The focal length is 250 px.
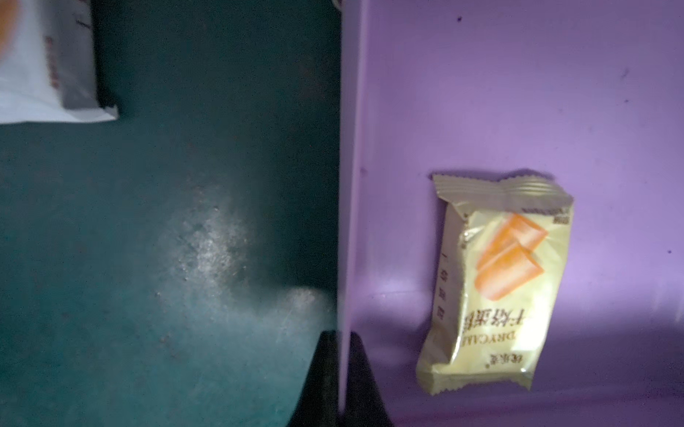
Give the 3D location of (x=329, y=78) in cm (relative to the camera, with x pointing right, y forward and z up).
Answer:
(-0.5, 9.3, 4.8)

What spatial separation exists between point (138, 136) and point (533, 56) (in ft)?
0.48

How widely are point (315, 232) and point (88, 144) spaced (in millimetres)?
87

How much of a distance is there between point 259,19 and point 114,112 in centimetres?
5.8

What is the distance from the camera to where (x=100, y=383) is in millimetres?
112

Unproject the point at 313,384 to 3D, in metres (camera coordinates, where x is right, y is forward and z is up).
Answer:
(-0.008, 0.069, -0.045)

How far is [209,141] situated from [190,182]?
0.02m

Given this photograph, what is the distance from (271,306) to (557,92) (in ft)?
0.48

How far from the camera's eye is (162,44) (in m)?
0.08

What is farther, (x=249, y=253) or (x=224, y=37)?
(x=249, y=253)

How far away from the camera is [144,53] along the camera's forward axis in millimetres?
82

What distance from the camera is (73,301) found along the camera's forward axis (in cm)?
10.0

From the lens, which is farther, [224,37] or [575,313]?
[575,313]

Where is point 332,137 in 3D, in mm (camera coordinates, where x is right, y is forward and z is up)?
(-4, 98, 29)

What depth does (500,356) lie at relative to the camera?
99 mm

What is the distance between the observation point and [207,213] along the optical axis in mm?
99

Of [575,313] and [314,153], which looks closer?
[314,153]

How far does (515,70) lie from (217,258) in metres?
0.14

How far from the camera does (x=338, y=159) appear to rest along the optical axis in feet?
0.33

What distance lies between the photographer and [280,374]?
12.5 centimetres

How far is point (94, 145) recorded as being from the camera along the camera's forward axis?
0.285 feet
